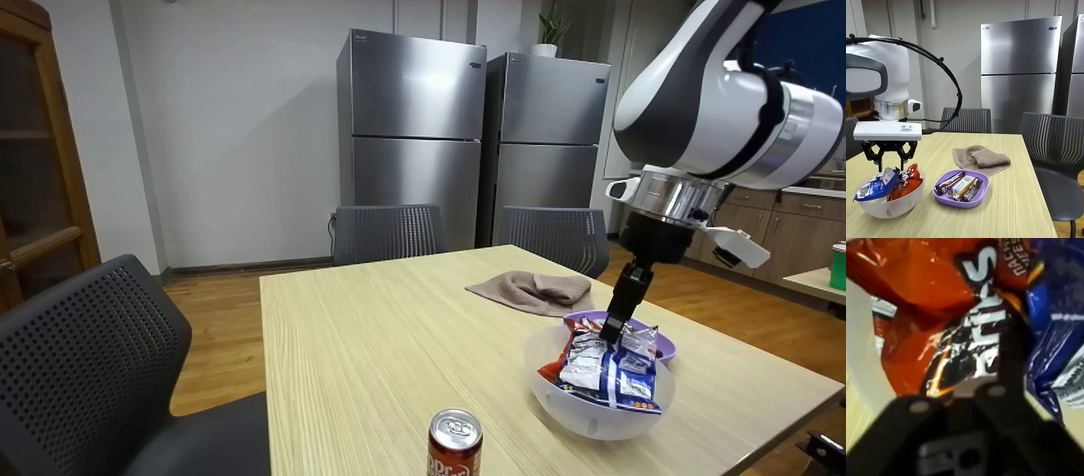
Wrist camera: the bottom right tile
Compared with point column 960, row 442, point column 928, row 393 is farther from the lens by 10 cm.
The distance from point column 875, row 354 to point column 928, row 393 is 4 cm.
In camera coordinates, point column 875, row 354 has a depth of 23 cm.
